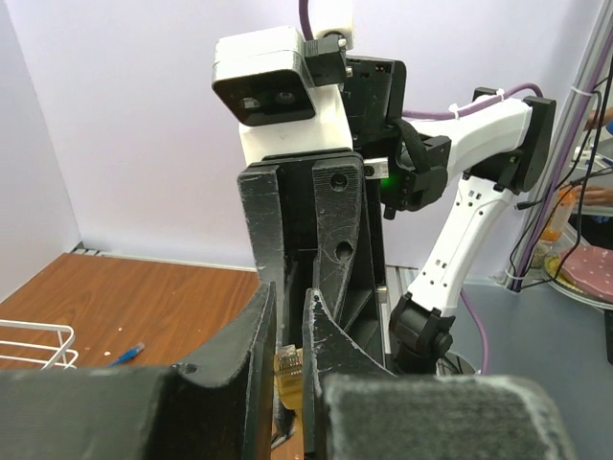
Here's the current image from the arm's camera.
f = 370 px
The surface at [178, 309] and the surface at [229, 222] differ in depth, and the closer of them is the surface at [178, 309].
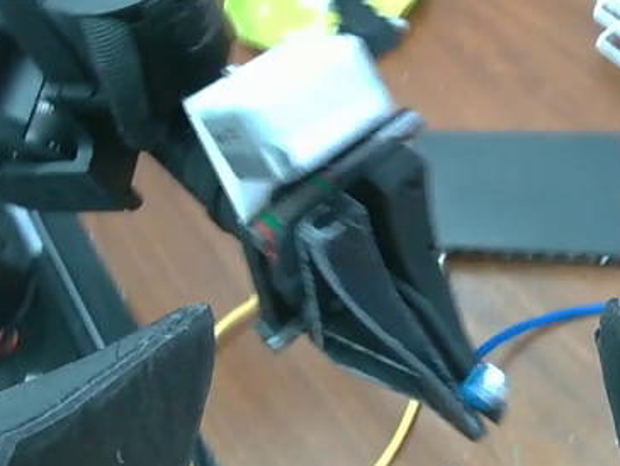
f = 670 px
The surface at [231, 89] and the surface at [39, 16] differ in depth, and the closer of them is the surface at [231, 89].
